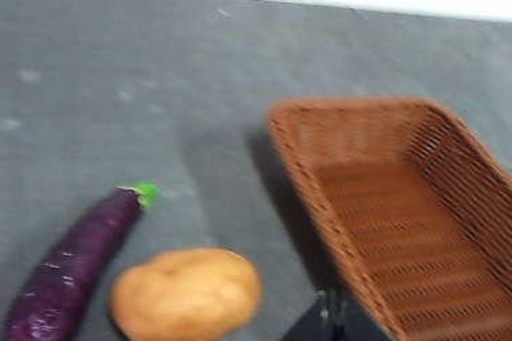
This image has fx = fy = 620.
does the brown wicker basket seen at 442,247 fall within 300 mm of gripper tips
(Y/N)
N
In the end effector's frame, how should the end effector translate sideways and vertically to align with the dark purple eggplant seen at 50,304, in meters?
left: 0.159 m and down: 0.112 m
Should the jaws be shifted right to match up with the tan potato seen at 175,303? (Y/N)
N
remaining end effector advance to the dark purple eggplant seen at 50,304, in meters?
0.191 m
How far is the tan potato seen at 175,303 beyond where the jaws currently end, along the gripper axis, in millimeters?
198 mm
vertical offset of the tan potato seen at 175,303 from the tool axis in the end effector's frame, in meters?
down: 0.116 m
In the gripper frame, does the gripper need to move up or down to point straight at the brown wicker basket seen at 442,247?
down
